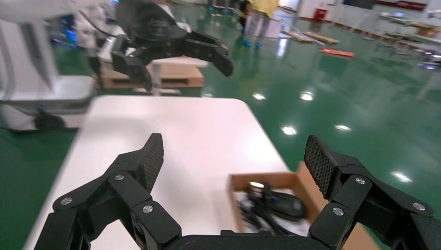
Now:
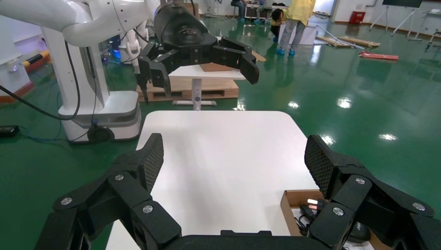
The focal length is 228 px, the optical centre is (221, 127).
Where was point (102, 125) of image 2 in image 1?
[51, 112]
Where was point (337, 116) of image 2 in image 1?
[299, 108]
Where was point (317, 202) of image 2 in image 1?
[262, 185]
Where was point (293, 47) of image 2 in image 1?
[259, 39]
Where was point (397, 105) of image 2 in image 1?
[350, 98]
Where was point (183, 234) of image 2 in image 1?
hidden
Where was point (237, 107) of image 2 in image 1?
[201, 96]
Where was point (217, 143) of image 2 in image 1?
[168, 129]
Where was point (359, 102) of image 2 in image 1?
[319, 95]
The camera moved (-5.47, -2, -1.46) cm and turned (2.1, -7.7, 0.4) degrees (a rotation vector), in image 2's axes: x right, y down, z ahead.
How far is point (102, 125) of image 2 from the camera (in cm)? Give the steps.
Match in image 1: (51, 112)
Lens distortion: small
Without the rotation = (51, 112) rotated by (-2.1, 7.7, -0.4) degrees = (95, 122)
Disparity in x = 95 - 102 = -7 px, too small to triangulate
Depth by eye ≈ 166.6 cm
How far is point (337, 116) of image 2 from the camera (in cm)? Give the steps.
Match in image 1: (299, 108)
Lens distortion: small
Without the rotation = (299, 108) rotated by (-2.1, 7.7, -0.4) degrees = (335, 115)
Disparity in x = 335 - 337 = -2 px, too small to triangulate
Depth by eye ≈ 228.3 cm
